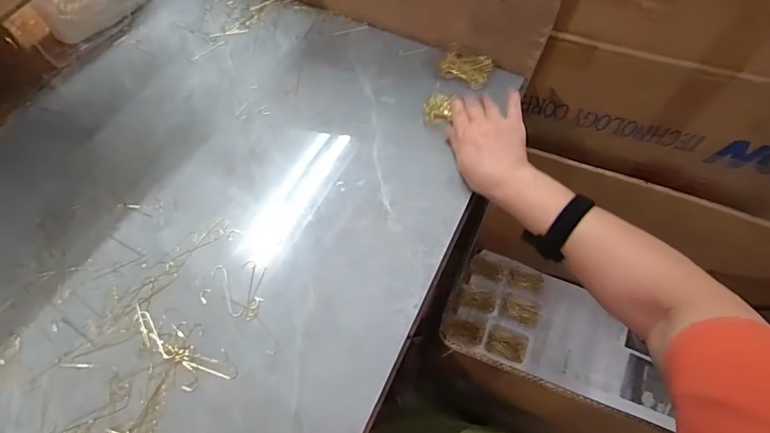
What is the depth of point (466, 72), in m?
0.599
